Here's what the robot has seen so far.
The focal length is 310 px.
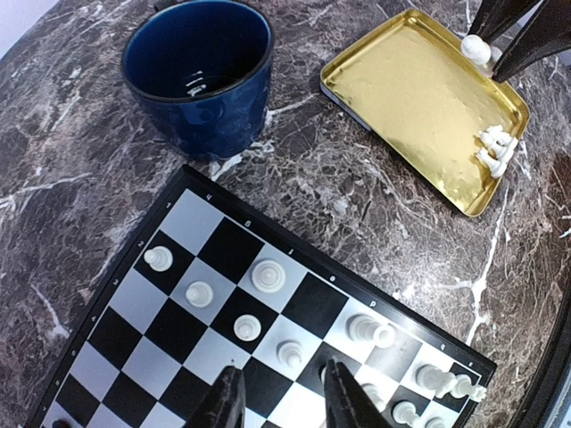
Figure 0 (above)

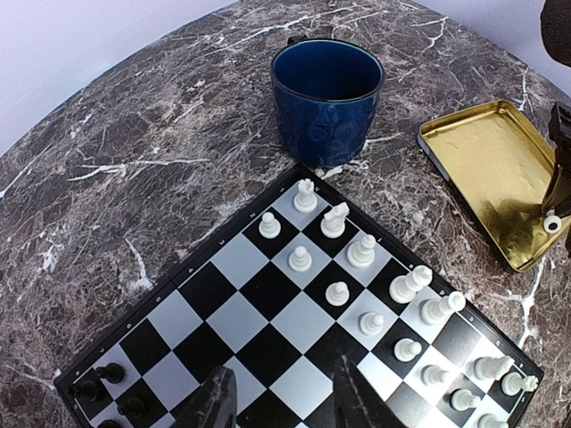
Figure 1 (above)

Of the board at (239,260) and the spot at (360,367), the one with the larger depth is the board at (239,260).
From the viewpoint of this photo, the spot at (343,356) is eighteen centimetres away.
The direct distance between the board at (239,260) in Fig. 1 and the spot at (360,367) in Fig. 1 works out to eleven centimetres.
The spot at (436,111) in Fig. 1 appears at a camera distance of thirty centimetres.
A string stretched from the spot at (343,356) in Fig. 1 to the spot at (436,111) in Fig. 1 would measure twenty-eight centimetres.
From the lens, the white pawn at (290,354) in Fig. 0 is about seventeen centimetres away.
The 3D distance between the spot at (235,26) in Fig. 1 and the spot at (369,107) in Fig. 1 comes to thirty-two centimetres.
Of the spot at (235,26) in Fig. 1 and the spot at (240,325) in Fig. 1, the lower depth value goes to the spot at (240,325) in Fig. 1.
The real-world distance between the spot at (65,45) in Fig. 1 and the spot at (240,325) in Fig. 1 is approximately forty-six centimetres.
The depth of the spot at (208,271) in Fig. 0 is nineteen centimetres.
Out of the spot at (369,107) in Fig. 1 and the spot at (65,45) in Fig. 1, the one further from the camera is the spot at (65,45) in Fig. 1.
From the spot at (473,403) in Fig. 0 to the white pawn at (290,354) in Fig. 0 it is fifteen centimetres.
